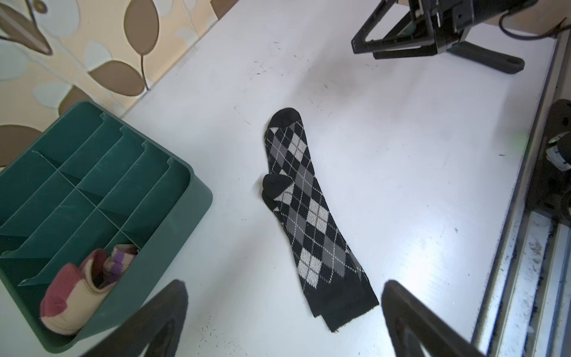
Reading the photo right to left like a line of Arabic text, do you come to the green divided tray located at <96, 189> after or before the photo's centre?
(A) before
(B) after
B
Suppose the image is mirrored so that its top and bottom trade places. Is the green divided tray located at <96, 189> then on the left or right side?
(A) right
(B) left
B
